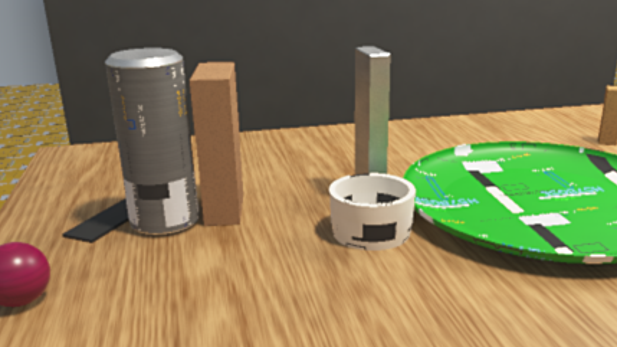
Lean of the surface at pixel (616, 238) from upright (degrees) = 90
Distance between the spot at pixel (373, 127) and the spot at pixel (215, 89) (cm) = 13
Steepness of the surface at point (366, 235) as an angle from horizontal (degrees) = 85
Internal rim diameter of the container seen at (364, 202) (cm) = 6
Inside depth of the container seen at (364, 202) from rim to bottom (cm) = 3
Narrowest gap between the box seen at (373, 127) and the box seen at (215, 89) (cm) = 10
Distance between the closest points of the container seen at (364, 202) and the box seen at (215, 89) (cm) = 7
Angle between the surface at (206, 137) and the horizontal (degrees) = 90
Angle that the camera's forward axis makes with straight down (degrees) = 69
